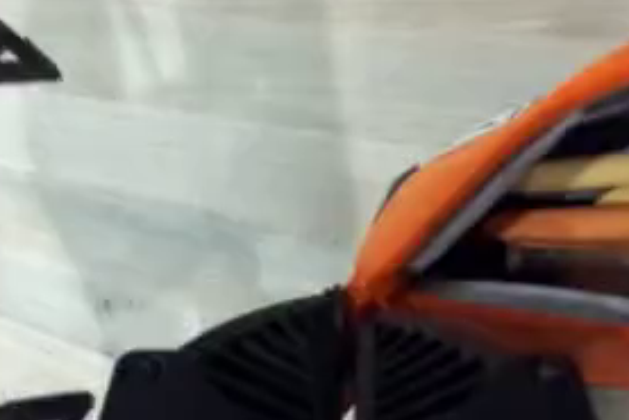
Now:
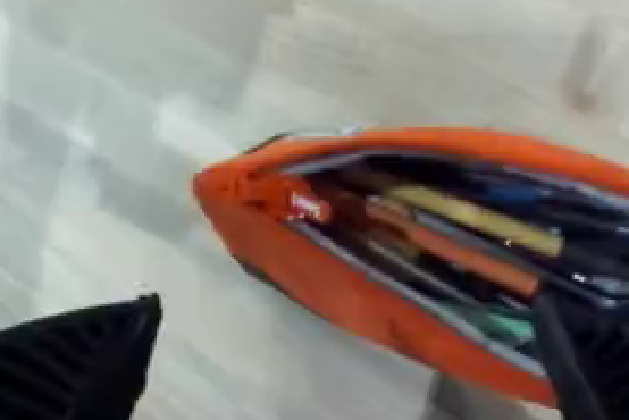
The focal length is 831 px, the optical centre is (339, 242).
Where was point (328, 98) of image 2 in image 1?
[463, 28]
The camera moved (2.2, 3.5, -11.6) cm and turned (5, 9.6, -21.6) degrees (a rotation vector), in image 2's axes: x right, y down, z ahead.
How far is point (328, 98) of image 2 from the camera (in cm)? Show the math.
Match in image 1: (463, 28)
Lens distortion: small
With the camera's turn undone = (463, 28) rotated by (-5, -9.6, 21.6) degrees = (379, 138)
Parallax in x = 379 - 328 = 51 px
Pixels from centre = 379 - 339 = 40 px
Depth = (focal length × move right - pixels from centre × move ahead) / parallax = (831 × 2.2 - 40 × (-11.6)) / 51 = (1828.2 - (-464)) / 51 = 2292.2 / 51 = 44.9 cm
